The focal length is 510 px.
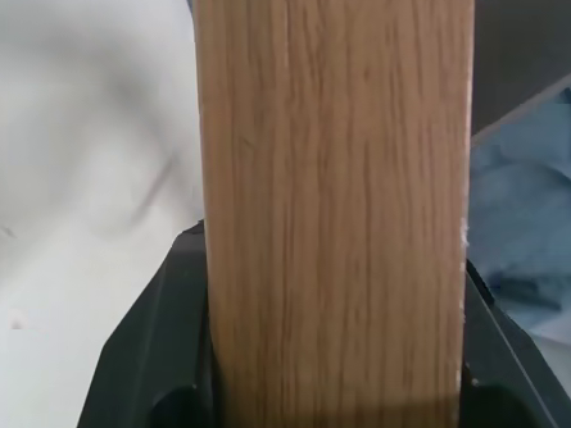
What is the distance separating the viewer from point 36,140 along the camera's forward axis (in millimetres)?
261

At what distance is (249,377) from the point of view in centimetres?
6.2

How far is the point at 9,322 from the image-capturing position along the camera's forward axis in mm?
212

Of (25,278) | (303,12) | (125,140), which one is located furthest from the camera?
(125,140)

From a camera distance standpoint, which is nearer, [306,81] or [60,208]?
[306,81]

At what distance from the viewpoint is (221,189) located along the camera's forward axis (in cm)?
6.0

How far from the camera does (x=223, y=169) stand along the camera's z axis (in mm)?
60

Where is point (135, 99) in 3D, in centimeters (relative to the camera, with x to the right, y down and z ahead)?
(-12.0, -9.2, 39.5)

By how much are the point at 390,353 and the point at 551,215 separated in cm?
93.0

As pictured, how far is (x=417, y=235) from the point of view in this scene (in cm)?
6.0

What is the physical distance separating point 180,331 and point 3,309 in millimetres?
182

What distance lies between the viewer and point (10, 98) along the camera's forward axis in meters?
0.250

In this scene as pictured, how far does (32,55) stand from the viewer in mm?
276

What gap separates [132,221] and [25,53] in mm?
126

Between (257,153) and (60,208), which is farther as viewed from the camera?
(60,208)

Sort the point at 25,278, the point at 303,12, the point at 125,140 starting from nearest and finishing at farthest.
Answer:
the point at 303,12 → the point at 25,278 → the point at 125,140

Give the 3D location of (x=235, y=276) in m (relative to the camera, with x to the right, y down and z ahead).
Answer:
(-0.006, 0.007, 0.060)

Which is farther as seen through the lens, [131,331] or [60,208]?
[60,208]

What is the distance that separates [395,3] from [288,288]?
0.036 metres

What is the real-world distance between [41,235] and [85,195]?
5.2 cm

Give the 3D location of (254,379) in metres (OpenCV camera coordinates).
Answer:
(-0.004, 0.020, 0.062)

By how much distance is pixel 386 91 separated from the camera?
59 mm
